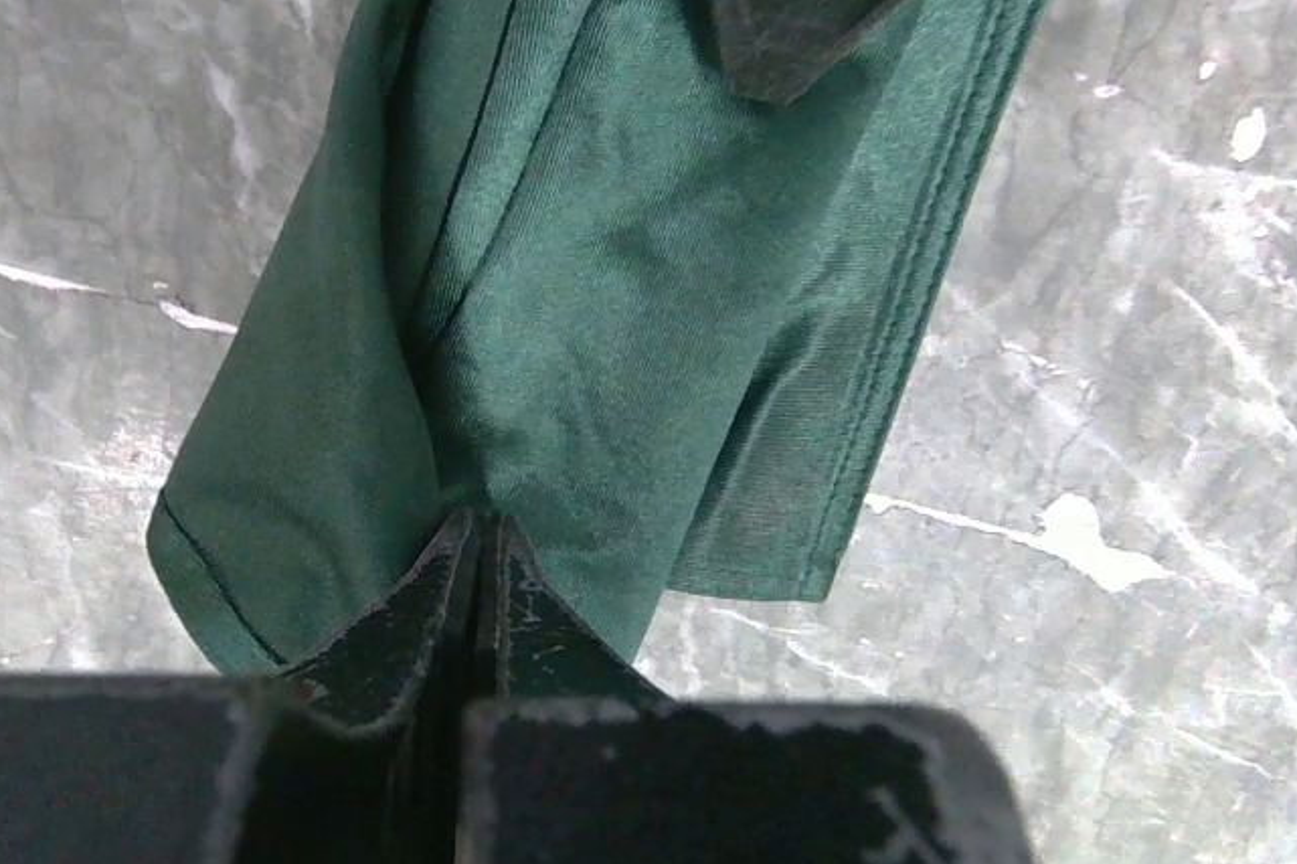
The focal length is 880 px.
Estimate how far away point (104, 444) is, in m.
0.170
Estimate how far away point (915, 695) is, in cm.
19.4
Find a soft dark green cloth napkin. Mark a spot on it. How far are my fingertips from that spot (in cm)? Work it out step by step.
Where the fingertips would meet: at (488, 527), depth ≈ 14.9 cm
Soft dark green cloth napkin: at (587, 308), depth ≈ 15.5 cm
Ahead = object depth − fingertip depth = 15.5 − 14.9 = 0.6 cm
Right of the fingertips ≈ 1.7 cm
Down from the fingertips ≈ -3.8 cm
Straight-line distance = √(ahead² + right² + down²) = √(0.6² + 1.7² + (-3.8)²) = 4.2 cm
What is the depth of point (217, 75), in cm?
14.9
